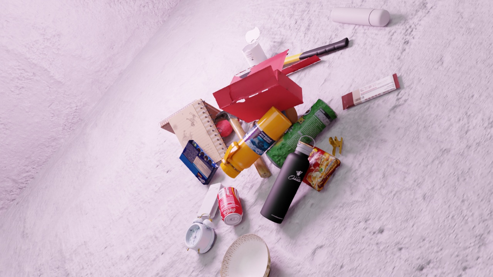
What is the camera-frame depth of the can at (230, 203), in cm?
102.3
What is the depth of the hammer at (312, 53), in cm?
124.9
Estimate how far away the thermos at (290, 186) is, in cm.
90.0
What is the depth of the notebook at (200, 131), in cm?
124.5
